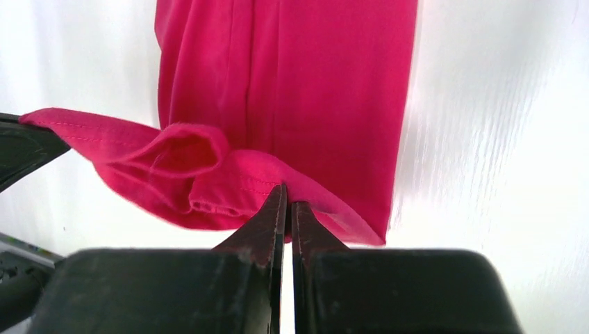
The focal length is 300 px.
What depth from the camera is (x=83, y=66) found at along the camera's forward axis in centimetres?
32.1

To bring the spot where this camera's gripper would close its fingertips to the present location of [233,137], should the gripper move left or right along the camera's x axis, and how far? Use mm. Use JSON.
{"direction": "left", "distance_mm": 48}

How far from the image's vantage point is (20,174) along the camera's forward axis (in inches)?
6.33

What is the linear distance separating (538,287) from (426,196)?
90mm

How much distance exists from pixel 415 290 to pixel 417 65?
0.645 feet

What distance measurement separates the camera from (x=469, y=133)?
193 millimetres

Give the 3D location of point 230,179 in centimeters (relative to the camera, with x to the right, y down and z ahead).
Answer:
(-3.5, 0.6, 16.1)

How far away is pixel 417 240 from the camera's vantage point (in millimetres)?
219

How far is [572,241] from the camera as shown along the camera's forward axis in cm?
18.3

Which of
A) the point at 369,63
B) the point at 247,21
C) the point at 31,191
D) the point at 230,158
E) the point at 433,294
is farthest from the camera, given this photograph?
the point at 31,191

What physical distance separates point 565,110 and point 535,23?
53mm

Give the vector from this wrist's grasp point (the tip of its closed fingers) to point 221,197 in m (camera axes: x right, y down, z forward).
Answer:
(-0.037, -0.001, 0.011)

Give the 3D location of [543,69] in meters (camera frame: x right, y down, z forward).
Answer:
(0.144, -0.057, 0.173)

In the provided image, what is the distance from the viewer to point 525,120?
18.1 centimetres

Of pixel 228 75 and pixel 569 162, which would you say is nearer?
pixel 569 162

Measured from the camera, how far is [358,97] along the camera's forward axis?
20.8cm

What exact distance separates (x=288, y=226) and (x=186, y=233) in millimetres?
232

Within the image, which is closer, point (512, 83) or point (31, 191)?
point (512, 83)

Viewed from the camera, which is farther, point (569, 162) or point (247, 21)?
point (247, 21)

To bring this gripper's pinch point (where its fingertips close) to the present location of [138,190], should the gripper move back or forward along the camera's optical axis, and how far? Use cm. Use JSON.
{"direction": "forward", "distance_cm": 2.6}

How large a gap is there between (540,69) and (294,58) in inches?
5.96

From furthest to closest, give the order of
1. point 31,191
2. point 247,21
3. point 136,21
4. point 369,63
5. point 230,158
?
point 31,191 > point 136,21 > point 247,21 > point 369,63 > point 230,158

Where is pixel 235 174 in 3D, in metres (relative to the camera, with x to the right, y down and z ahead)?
(-0.032, 0.003, 0.161)

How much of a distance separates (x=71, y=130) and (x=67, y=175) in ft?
0.87

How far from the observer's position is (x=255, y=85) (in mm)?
231

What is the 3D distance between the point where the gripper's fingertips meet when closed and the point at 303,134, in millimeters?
87

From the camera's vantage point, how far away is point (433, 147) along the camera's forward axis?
20.3 cm
